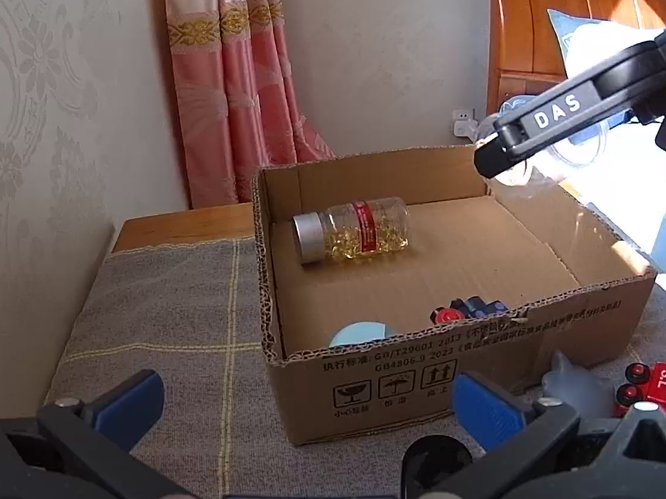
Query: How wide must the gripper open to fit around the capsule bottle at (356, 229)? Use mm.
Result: That'd be about 45mm.
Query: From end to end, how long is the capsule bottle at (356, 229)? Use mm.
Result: Around 93mm long.
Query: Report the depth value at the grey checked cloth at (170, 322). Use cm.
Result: The camera is 34.2cm from the grey checked cloth at (170, 322).
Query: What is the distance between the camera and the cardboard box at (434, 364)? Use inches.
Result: Looks like 8.9in.
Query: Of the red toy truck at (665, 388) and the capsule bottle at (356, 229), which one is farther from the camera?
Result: It's the capsule bottle.
